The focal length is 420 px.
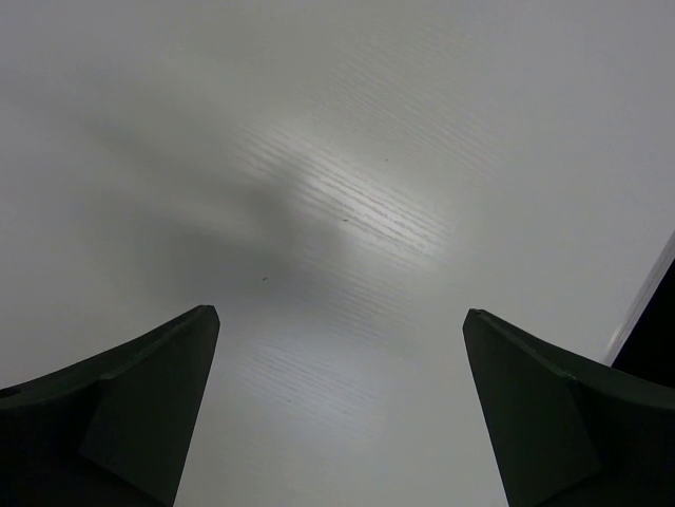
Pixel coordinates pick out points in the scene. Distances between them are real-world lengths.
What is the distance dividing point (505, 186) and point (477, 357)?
192 mm

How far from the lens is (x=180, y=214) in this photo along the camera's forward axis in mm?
265

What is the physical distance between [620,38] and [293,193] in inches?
9.91

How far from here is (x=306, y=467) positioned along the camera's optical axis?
310mm

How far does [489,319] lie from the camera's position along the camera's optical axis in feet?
0.423

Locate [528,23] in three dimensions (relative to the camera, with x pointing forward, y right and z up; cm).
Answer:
(27.5, 12.3, 15.7)

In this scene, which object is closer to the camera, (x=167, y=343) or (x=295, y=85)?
(x=167, y=343)

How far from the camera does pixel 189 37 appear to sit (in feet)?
0.810

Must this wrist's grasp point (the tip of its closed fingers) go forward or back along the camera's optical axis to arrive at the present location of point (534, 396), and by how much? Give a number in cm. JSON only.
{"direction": "back", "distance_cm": 5.3}

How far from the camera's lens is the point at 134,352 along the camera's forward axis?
10.0 centimetres

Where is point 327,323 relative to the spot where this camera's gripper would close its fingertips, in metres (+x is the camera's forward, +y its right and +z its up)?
(0.144, -0.010, -0.024)

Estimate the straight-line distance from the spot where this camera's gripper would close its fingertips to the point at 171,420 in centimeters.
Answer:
6.2

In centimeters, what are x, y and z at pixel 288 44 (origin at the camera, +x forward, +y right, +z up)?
(25.6, -3.5, 13.2)

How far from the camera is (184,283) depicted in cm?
27.3

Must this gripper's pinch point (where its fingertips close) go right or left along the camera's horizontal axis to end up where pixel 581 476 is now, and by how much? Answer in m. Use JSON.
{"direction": "right", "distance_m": 0.047}

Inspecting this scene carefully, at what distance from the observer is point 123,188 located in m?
0.257

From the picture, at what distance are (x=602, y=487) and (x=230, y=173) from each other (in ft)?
0.806

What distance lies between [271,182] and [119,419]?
201 millimetres

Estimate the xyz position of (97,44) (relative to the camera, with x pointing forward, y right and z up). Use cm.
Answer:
(24.0, -14.5, 12.5)

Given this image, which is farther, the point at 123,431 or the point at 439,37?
the point at 439,37

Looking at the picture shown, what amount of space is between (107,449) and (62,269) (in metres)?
0.224

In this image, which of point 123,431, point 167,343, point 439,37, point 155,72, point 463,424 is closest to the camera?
point 123,431

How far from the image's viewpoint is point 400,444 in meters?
0.319

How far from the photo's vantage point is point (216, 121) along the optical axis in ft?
0.846

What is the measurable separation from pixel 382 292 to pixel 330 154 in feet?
0.331

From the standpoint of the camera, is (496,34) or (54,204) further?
(496,34)

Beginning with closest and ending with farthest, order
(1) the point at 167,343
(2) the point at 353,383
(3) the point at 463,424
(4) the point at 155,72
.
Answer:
(1) the point at 167,343
(4) the point at 155,72
(2) the point at 353,383
(3) the point at 463,424
